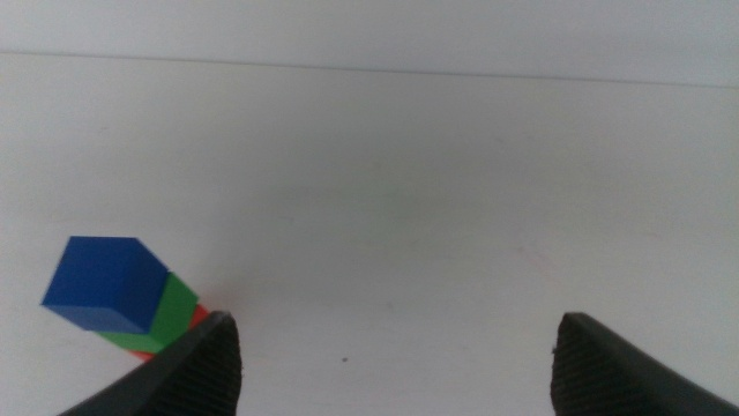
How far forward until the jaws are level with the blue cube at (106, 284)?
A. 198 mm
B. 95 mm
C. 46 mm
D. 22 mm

A

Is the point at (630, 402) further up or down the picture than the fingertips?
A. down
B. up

A

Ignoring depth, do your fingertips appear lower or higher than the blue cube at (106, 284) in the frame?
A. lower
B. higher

A

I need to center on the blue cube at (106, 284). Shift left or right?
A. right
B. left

B

